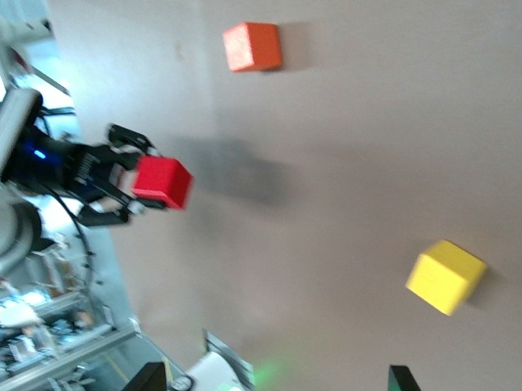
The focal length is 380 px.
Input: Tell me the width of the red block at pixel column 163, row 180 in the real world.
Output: 6.7 cm or so.
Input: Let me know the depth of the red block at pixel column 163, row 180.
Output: Looks like 46.5 cm.
